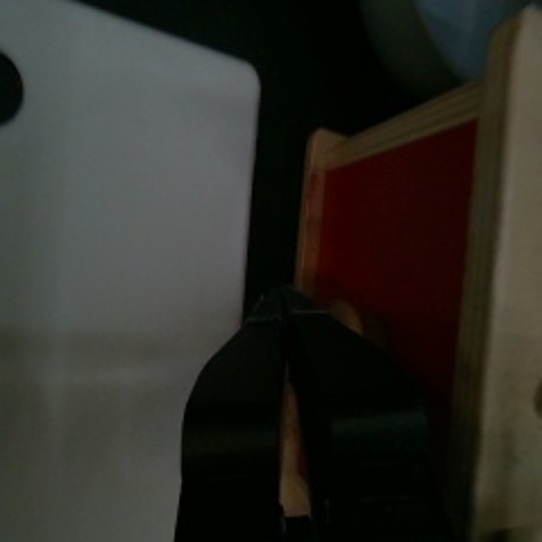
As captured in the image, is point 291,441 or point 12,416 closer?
point 12,416

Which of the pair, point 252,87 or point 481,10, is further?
point 481,10

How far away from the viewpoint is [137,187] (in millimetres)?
150

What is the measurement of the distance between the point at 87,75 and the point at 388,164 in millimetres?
124

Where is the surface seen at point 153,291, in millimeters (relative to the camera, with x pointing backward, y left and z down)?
(-155, 52, 7)

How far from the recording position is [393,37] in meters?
0.15

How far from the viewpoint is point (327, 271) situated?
16.8cm

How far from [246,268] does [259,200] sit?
2.6cm

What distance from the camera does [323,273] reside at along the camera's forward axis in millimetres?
171

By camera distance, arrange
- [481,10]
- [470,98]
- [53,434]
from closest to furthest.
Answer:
[470,98] < [53,434] < [481,10]

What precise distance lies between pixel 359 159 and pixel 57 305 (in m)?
0.13

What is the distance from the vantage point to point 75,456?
0.479 ft

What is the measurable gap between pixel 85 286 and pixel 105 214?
0.02 m

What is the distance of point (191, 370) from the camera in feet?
0.54

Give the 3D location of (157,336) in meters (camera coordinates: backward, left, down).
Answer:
(-0.156, 0.050, 0.022)

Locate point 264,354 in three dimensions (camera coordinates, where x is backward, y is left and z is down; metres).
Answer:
(-0.092, 0.002, 0.016)

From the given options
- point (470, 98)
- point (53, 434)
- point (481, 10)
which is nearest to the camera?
point (470, 98)

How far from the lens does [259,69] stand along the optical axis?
168 mm

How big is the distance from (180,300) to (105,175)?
0.05 meters

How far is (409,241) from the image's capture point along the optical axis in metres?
0.13

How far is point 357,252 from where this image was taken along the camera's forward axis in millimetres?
151

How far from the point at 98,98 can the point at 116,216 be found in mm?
36

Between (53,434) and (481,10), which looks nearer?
(53,434)
